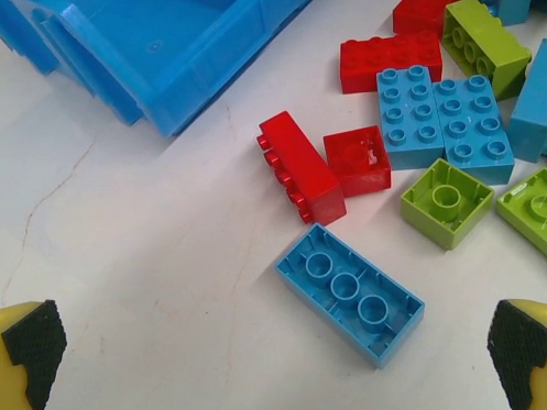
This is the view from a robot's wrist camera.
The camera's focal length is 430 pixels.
Which way must the lime green brick near (477, 41) move to be centred horizontally in the photo, right or left? Format: JSON

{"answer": "left"}

width of the small green square brick near (447, 201) less than 8 cm? Format: JSON

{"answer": true}

Direction in the image for moving the small green square brick near (447, 201) to the lime green brick near (477, 41)? Answer up or down. Format: JSON

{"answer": "up"}

